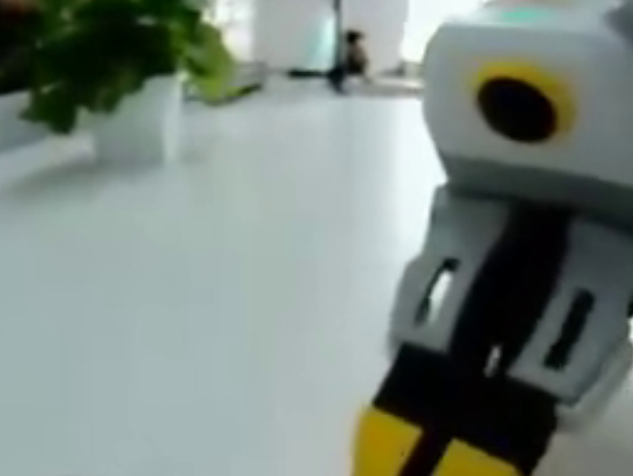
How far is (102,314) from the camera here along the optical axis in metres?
0.298

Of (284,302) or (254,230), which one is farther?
(254,230)

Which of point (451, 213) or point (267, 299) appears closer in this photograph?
point (451, 213)

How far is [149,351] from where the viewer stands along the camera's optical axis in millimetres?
257

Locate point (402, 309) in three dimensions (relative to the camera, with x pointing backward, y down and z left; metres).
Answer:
(-0.163, 0.022, -0.027)

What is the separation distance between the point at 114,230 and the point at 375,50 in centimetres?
504.2

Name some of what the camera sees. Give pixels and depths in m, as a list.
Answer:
- potted plant (109, 40): 0.643 m

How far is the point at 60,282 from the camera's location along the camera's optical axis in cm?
34.6

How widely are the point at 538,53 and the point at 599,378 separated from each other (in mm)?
86

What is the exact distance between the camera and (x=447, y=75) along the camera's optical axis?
0.134 meters

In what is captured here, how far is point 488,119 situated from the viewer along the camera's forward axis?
0.135 m

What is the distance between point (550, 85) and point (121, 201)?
0.515 m

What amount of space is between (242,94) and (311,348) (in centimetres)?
170.6

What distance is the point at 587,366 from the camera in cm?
12.4

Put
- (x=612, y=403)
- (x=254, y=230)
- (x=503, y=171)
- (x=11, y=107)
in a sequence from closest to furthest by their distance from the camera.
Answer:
(x=503, y=171)
(x=612, y=403)
(x=254, y=230)
(x=11, y=107)

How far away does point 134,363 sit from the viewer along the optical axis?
245 mm

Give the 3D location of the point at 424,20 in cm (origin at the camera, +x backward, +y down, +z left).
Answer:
(-483.2, -219.9, -102.5)

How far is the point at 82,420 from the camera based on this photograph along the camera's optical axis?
203 mm
